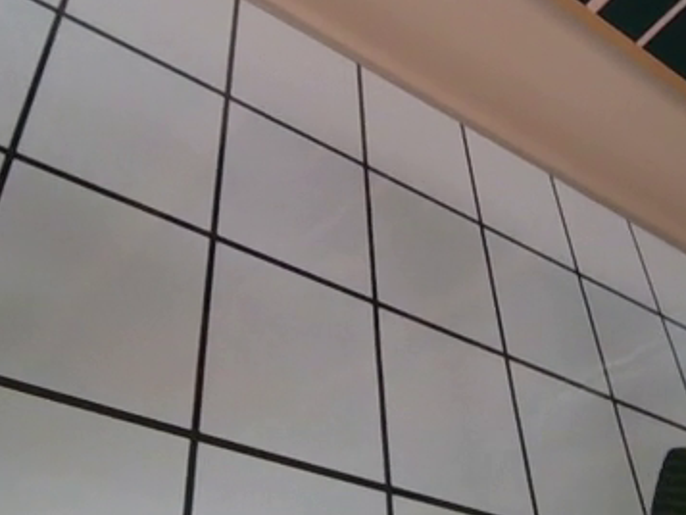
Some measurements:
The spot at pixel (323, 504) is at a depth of 326 millimeters.
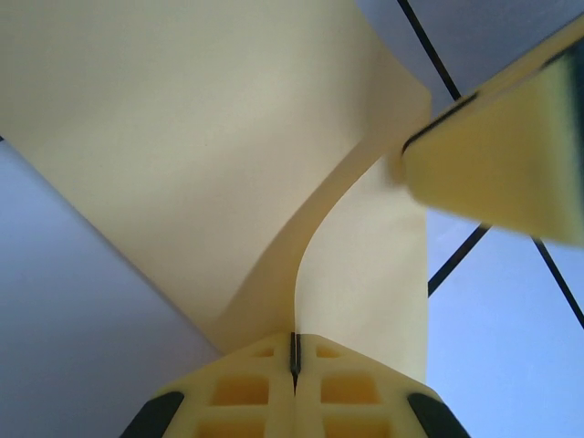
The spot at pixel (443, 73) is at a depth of 124 millimeters.
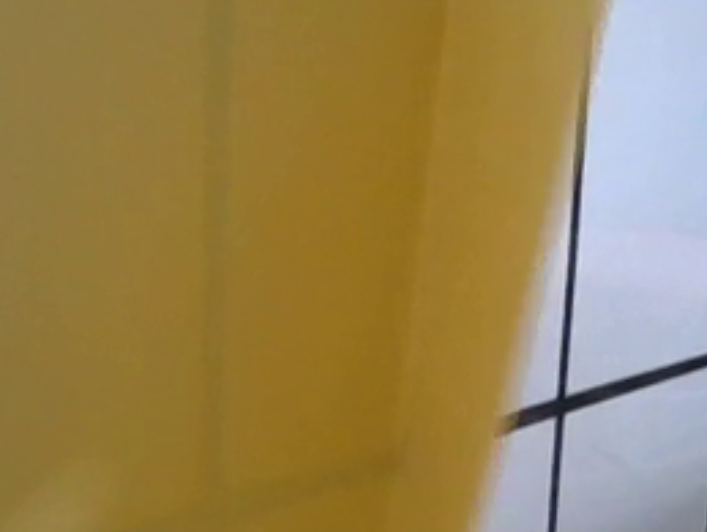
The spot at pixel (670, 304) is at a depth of 262 millimeters.
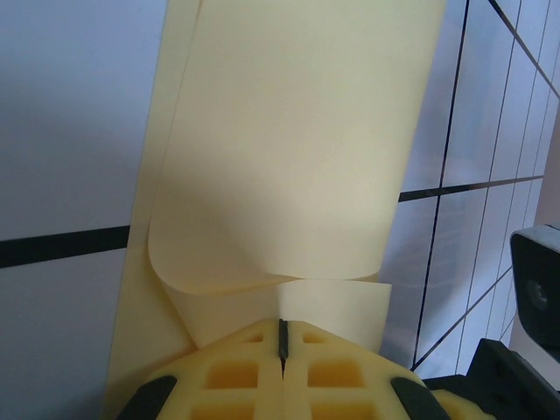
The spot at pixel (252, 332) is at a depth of 83 millimeters.
